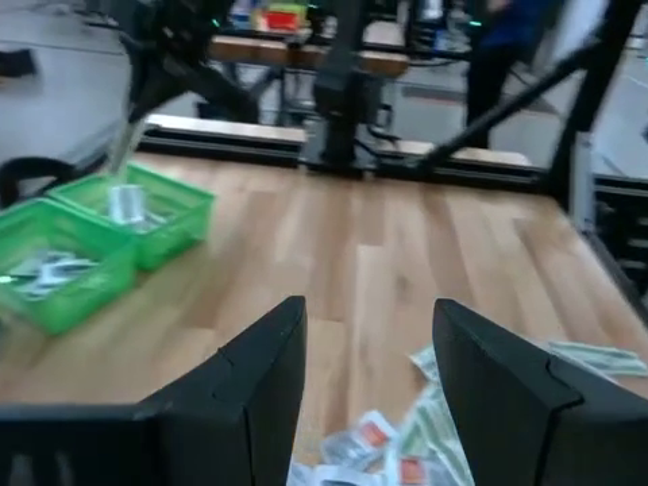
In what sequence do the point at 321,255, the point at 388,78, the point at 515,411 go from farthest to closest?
the point at 388,78 → the point at 321,255 → the point at 515,411

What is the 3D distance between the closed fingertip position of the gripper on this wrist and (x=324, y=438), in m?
0.257

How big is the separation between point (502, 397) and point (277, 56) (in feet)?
5.686

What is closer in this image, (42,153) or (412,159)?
(412,159)

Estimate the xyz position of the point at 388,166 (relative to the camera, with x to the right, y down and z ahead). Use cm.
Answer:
(10.5, -12.5, 71.3)

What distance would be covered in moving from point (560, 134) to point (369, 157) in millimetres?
300

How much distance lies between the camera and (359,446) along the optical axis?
326 millimetres

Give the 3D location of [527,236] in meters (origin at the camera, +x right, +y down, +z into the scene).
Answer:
(0.283, -0.008, 0.597)

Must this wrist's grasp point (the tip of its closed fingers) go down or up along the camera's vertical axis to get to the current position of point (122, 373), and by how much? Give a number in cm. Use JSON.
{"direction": "down", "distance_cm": 9.0}

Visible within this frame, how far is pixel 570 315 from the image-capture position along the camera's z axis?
0.464 m

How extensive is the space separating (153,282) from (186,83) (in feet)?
0.683

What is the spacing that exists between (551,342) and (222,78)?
41.3cm

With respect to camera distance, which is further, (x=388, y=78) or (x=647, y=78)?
(x=647, y=78)

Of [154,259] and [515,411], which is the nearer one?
[515,411]

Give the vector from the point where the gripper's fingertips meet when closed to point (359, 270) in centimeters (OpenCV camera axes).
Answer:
(2.9, 1.2, 40.1)

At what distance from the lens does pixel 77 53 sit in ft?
15.656

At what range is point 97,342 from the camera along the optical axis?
0.397 m

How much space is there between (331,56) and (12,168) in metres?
0.459

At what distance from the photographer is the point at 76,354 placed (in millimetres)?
384

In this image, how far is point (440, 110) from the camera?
3.597 metres

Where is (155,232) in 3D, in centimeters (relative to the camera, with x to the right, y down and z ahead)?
(-17.4, -1.1, 45.9)

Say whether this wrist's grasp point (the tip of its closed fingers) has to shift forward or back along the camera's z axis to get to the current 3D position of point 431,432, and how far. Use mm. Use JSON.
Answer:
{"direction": "forward", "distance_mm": 228}

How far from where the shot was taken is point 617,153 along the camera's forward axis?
285.6 cm

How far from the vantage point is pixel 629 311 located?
18.73 inches

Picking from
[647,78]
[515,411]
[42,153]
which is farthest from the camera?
[647,78]

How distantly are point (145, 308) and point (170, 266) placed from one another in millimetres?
70

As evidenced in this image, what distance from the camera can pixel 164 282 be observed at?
1.544 feet
